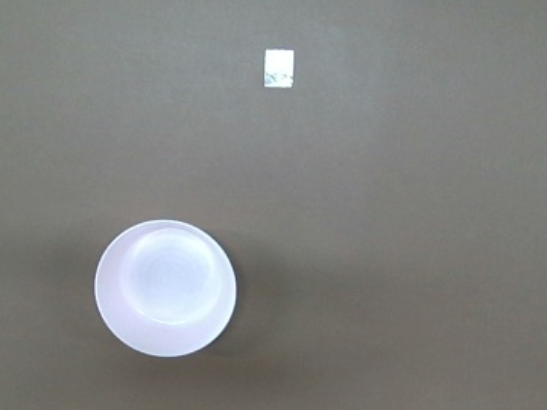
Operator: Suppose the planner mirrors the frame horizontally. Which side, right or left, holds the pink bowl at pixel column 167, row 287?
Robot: Right
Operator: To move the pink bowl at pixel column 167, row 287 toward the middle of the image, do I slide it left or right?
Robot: Right
